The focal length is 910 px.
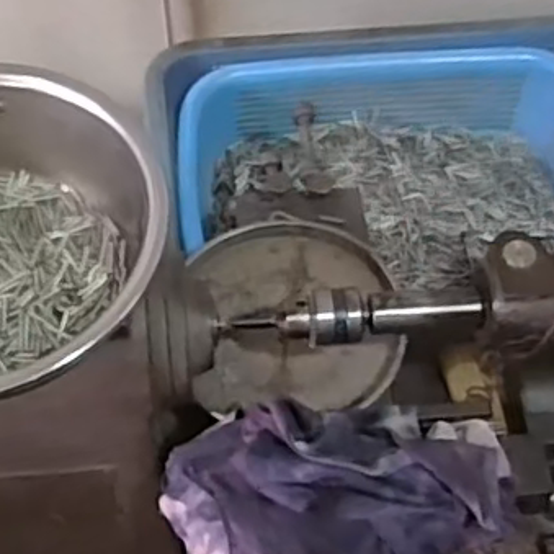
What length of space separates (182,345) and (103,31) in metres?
0.542

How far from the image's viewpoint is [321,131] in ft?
2.652

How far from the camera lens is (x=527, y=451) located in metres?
0.482

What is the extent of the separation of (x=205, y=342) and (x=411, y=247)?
1.006ft

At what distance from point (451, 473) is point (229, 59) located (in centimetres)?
43.9

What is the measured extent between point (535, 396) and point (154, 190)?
28.8 cm

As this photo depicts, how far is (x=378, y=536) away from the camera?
44.8cm

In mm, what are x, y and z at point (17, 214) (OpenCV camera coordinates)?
(-135, -32, 474)

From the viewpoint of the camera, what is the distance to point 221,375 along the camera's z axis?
55.7 cm

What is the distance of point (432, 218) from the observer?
0.761 meters

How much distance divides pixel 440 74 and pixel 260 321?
0.370 metres

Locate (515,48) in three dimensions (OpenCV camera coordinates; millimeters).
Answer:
(198, -189, 771)

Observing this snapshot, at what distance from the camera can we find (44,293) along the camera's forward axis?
445mm

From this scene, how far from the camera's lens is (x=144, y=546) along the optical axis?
57.4 cm

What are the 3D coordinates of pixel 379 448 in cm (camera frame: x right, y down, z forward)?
(5.2, 8.7, 45.5)

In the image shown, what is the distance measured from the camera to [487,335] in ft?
1.673

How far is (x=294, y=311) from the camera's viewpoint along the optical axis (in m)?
0.501
